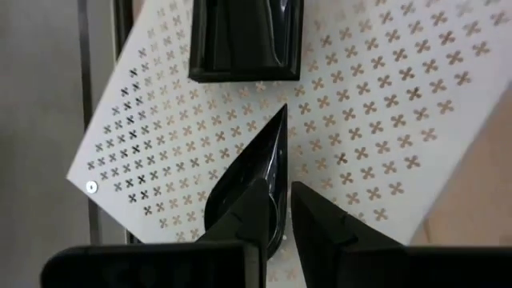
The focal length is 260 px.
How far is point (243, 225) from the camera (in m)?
0.067
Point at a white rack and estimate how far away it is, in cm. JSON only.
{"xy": [384, 104], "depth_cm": 14.2}
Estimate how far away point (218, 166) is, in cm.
17.2
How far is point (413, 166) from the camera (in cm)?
13.5
